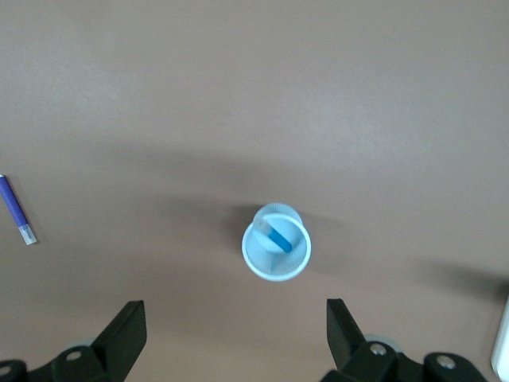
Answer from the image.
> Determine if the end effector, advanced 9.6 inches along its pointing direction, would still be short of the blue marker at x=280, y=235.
yes
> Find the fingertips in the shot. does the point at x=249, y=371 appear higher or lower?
lower
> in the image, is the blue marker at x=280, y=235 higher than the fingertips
yes
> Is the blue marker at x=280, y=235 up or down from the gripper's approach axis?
down
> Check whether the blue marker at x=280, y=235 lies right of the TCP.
yes
